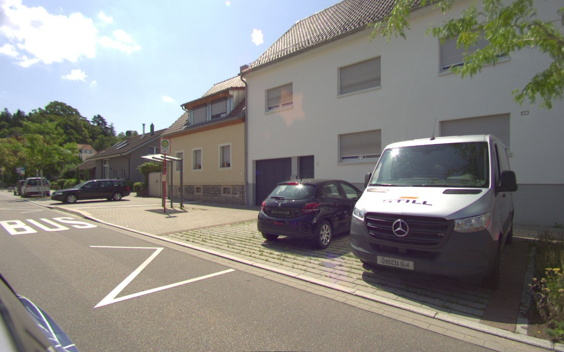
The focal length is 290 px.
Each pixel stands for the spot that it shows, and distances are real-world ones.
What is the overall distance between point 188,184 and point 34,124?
48.7 feet

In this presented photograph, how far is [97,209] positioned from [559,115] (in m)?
15.9

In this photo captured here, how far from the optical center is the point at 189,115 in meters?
21.3

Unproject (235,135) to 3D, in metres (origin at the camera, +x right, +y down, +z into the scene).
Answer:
(-2.51, -2.28, 17.29)

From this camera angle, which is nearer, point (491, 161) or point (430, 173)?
point (430, 173)

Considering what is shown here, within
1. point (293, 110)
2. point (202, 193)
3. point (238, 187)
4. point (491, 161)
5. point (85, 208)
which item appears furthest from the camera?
point (202, 193)

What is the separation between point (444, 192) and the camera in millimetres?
3736

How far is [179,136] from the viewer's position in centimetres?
2162

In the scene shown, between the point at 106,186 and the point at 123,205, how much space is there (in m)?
8.66

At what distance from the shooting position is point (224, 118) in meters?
17.7

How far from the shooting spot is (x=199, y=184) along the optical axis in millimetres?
20298

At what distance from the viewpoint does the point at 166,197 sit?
734 inches

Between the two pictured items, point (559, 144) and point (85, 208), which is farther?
point (85, 208)

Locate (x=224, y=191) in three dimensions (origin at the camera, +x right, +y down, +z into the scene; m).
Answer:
(-3.30, 1.02, 18.15)

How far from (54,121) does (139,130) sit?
19.9m

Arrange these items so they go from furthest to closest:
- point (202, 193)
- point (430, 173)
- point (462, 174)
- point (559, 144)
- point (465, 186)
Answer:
point (202, 193)
point (559, 144)
point (430, 173)
point (462, 174)
point (465, 186)

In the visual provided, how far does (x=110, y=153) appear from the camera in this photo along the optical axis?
39.3 m

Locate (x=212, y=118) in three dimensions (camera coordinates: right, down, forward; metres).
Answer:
(-4.05, -3.43, 18.28)

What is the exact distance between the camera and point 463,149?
551 cm

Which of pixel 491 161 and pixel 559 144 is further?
pixel 559 144

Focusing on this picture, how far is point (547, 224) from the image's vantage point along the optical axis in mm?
5254

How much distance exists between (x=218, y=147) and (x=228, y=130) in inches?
53.6

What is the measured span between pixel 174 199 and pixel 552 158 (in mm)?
16536
